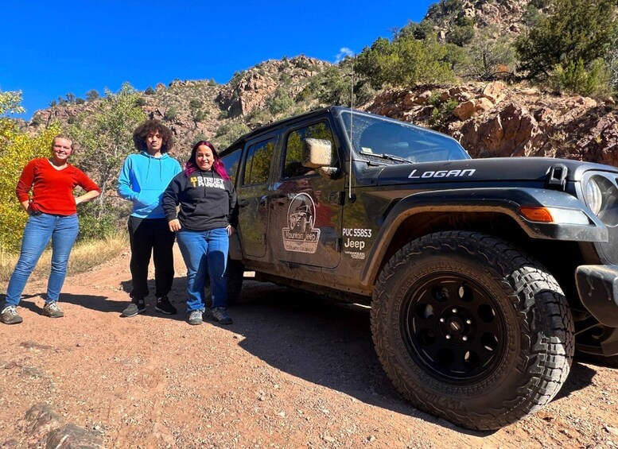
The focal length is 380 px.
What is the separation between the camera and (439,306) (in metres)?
2.06

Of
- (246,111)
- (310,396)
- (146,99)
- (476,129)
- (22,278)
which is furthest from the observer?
(146,99)

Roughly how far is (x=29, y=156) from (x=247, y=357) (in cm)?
1471

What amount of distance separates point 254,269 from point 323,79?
43.4m

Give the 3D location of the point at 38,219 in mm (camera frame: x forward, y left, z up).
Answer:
(3578, 2516, 44)

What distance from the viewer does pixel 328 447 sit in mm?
1653

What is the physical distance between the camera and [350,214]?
2641mm

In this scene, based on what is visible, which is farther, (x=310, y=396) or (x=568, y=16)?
(x=568, y=16)

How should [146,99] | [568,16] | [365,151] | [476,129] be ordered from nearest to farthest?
[365,151], [476,129], [568,16], [146,99]

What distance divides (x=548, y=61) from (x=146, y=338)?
19.9 meters

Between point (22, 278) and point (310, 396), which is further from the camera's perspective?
point (22, 278)

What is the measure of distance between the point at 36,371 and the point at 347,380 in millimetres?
1907

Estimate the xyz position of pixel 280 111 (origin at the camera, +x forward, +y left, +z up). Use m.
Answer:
(39.38, 2.93, 11.56)

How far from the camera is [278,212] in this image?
11.1ft

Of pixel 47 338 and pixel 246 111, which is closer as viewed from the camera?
pixel 47 338

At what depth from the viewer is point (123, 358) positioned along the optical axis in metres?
2.65

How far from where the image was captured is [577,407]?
215 centimetres

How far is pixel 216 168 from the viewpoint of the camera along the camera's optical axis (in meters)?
3.82

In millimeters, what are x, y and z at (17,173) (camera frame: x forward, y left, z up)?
(12727, 9660, 1685)

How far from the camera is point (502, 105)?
488 inches

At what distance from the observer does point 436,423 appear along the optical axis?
73.5 inches

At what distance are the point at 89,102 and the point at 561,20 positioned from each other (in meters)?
71.7

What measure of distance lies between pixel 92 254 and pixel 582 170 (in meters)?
9.42
